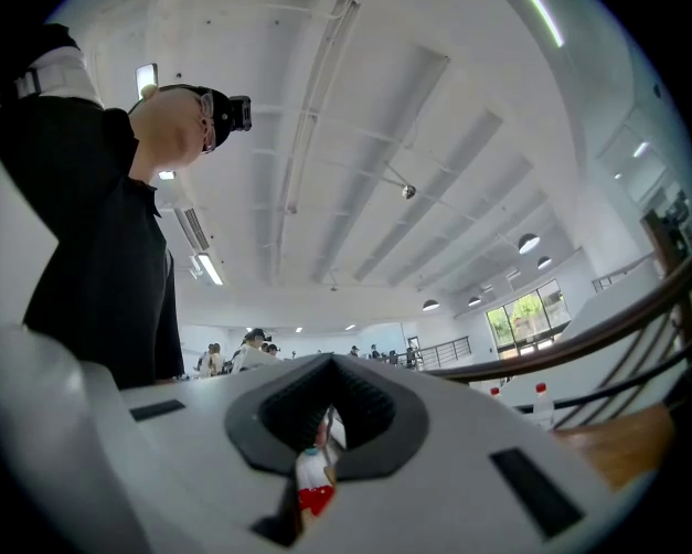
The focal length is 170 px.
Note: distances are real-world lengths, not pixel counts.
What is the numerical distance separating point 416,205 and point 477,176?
1.402 metres

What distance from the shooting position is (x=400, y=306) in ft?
18.061

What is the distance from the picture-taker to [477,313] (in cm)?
553.8

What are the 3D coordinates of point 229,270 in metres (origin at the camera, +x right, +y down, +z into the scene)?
(-2.898, -0.145, 3.607)

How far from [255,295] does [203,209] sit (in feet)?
8.726

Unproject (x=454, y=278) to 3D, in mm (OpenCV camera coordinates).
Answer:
(3952, 69, 5524)

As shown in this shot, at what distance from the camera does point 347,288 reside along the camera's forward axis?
5.138m

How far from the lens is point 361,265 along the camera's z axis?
4816 millimetres

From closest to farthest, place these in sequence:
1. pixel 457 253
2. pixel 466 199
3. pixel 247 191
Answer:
pixel 247 191 < pixel 466 199 < pixel 457 253

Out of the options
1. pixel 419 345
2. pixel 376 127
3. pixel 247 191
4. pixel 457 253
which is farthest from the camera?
pixel 419 345

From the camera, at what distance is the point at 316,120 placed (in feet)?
4.813

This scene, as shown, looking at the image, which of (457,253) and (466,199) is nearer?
(466,199)

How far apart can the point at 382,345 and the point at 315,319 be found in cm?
277.6

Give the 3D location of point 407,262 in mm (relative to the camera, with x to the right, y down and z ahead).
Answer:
(1874, -449, 4890)

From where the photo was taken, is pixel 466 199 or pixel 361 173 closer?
pixel 361 173

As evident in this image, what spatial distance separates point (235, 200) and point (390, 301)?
500.9 cm

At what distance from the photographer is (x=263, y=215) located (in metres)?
2.564

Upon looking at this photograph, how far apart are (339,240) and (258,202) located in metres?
1.796

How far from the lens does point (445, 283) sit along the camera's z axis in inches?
225.80

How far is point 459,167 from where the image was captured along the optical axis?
2.335 meters

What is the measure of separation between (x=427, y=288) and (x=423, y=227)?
124.91 inches

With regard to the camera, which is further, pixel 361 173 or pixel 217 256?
pixel 217 256

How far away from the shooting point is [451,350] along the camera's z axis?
5487 millimetres
